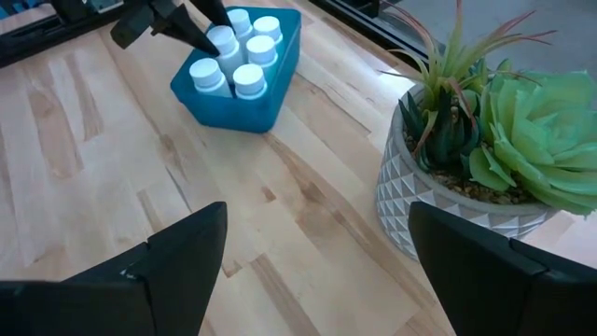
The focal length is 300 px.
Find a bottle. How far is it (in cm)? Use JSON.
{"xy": [206, 74], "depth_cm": 36.2}
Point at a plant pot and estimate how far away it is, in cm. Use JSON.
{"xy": [407, 186], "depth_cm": 21.8}
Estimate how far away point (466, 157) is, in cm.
17.8
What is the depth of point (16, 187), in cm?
38.5
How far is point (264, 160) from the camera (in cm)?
37.3
